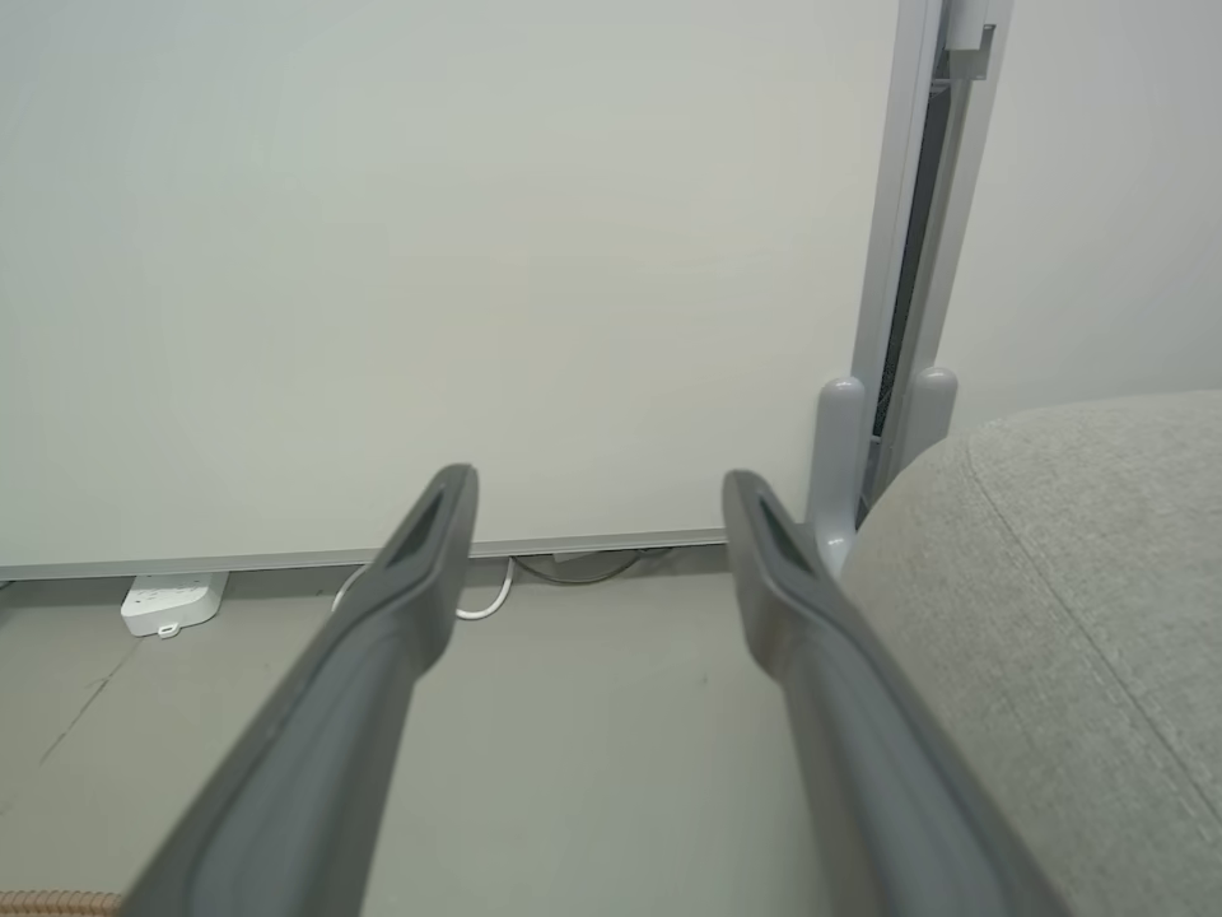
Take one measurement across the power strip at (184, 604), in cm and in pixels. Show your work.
True size ≈ 10.3 cm
Edge pixels: (121, 608), (219, 603)
Apparent size = √((219 − 121)² + (608 − 603)²) = 98 px
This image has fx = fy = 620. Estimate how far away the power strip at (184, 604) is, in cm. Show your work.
Distance from the camera = focal length × true size / apparent size = 620 × 10.3 / 98 = 65.2 cm
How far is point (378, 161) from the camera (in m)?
0.454
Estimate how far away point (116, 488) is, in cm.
60.8
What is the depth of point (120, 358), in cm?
53.5
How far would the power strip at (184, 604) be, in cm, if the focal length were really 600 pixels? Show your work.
Distance from the camera = focal length × true size / apparent size = 600 × 10.3 / 98 = 63.1 cm
